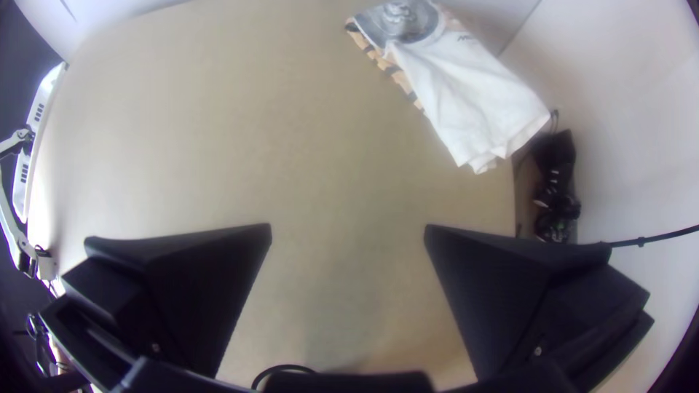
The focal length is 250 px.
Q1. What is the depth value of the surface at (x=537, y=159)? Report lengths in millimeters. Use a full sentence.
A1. In camera coordinates, the surface at (x=537, y=159) has a depth of 1294 mm.

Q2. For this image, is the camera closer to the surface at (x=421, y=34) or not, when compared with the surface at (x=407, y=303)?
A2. no

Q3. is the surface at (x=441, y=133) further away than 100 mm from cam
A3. yes

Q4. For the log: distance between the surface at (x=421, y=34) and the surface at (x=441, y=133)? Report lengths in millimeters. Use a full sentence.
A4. Measured in 3D, the distance from the surface at (x=421, y=34) to the surface at (x=441, y=133) is 158 mm.

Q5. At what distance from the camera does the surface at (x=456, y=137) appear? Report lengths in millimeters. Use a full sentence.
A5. The surface at (x=456, y=137) is at a depth of 291 mm.

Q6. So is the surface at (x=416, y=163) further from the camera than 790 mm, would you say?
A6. no

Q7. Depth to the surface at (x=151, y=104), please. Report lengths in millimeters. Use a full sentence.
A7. The distance from the camera to the surface at (x=151, y=104) is 322 mm.

